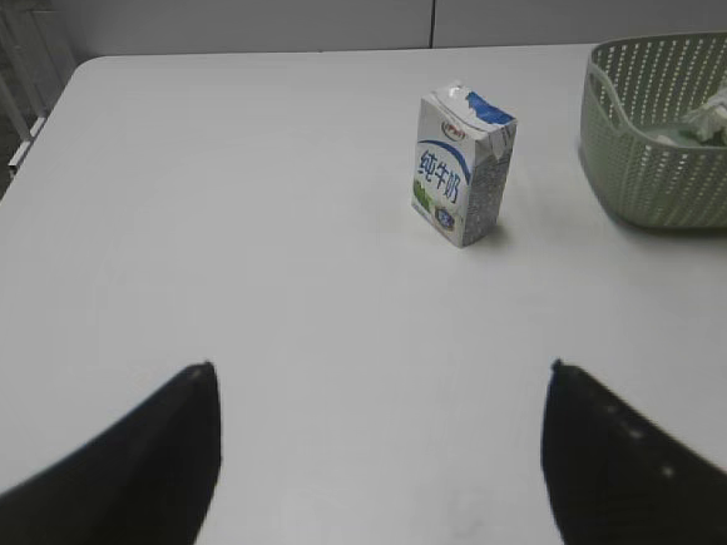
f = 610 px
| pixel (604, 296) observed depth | 0.452m |
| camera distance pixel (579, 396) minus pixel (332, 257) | -0.380m |
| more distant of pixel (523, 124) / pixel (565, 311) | Pixel (523, 124) |
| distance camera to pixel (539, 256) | 0.481m |
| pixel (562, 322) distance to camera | 0.435m |
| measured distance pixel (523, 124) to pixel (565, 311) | 0.243m |
